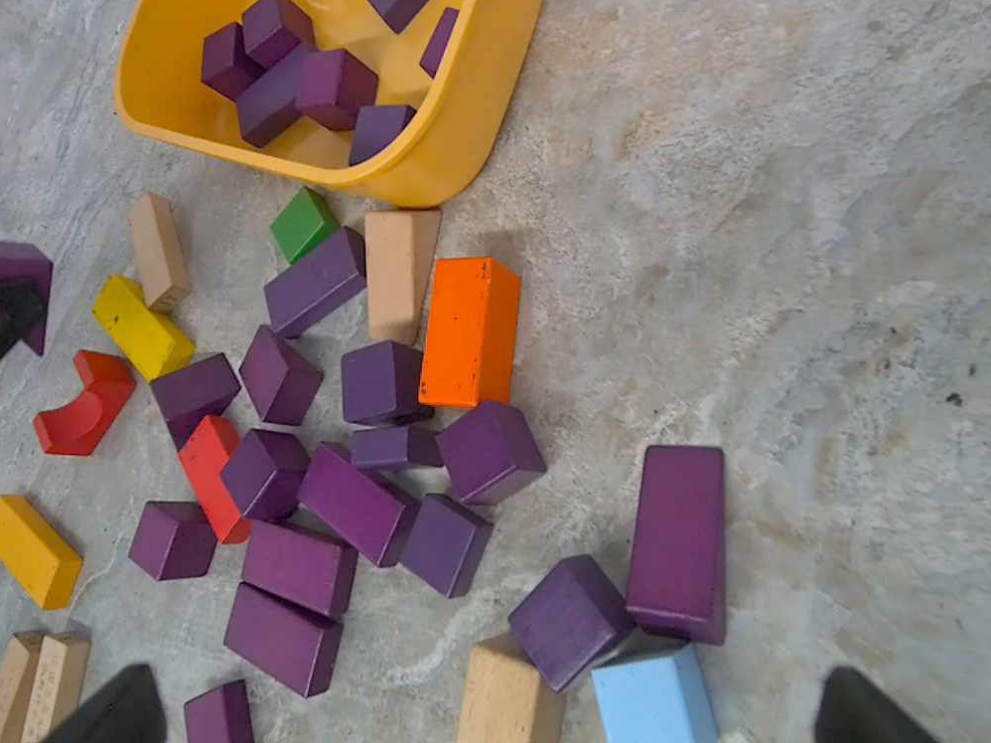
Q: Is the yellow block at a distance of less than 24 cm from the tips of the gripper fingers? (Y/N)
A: N.
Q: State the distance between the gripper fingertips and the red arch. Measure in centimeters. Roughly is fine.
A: ~45 cm.
